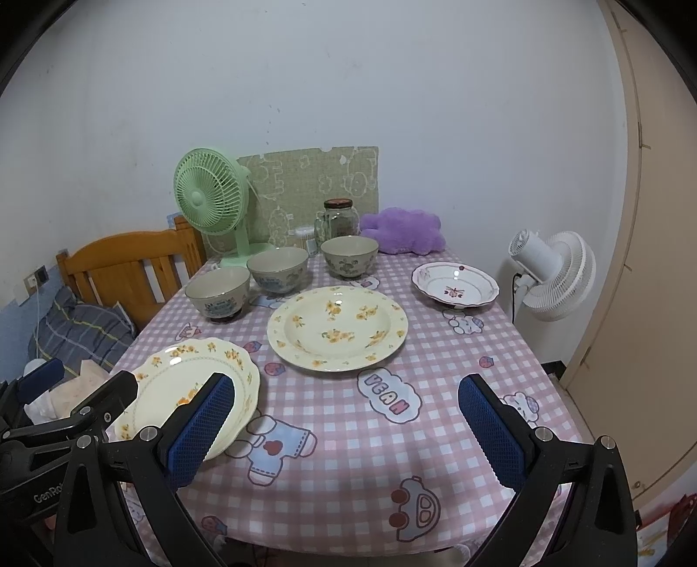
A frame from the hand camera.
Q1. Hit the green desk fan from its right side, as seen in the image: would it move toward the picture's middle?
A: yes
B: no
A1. B

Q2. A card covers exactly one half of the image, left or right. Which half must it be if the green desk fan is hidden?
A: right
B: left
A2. B

